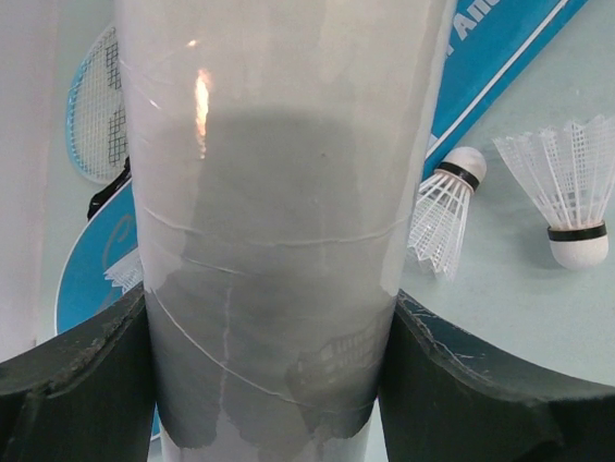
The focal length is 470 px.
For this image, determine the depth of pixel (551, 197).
10.9 in

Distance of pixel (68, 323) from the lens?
20.1 in

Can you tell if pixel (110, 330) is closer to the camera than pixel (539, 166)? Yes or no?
yes

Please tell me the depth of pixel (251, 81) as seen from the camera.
2.7 in

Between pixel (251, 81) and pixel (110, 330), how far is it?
2.3 in

